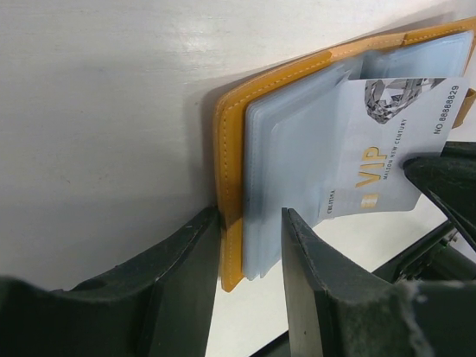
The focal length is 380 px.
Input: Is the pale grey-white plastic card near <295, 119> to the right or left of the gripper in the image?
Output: Right
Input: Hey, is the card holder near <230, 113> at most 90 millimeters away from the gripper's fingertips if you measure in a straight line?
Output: Yes
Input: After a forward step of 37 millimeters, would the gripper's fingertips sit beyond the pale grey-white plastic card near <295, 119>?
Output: Yes
